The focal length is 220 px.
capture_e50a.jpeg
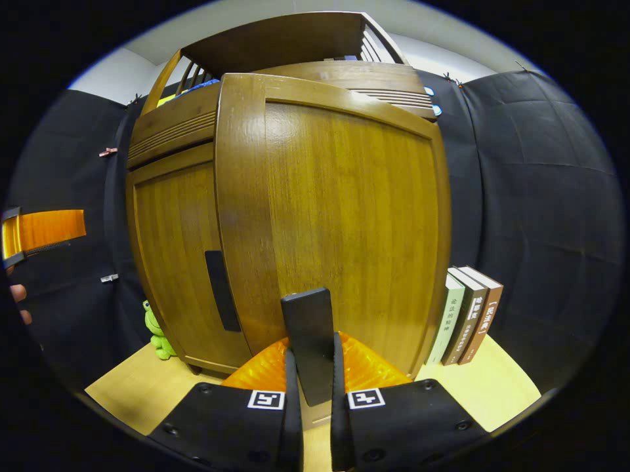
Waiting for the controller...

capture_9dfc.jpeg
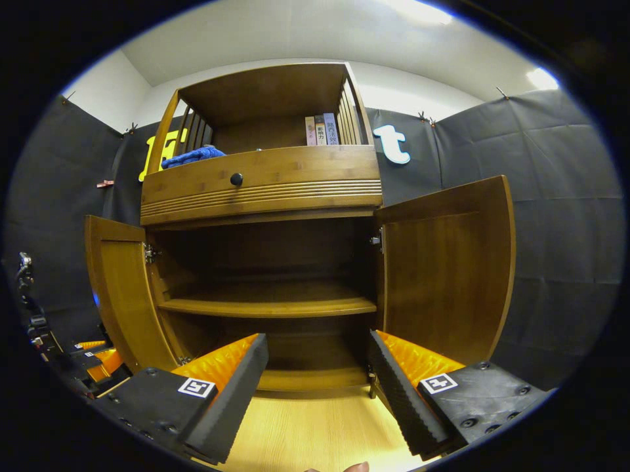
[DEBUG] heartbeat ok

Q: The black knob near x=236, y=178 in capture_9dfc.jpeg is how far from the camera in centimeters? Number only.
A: 36.8
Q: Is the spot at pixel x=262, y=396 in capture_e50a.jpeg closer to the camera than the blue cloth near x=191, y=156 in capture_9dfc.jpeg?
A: Yes.
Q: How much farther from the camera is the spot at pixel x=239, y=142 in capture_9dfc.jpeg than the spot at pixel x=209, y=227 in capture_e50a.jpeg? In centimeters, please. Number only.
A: 46.7
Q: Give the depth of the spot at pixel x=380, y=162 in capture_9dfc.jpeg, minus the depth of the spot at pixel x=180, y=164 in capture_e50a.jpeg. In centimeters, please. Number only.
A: 68.8
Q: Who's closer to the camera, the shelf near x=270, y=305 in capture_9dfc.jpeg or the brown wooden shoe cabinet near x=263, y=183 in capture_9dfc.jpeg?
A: brown wooden shoe cabinet
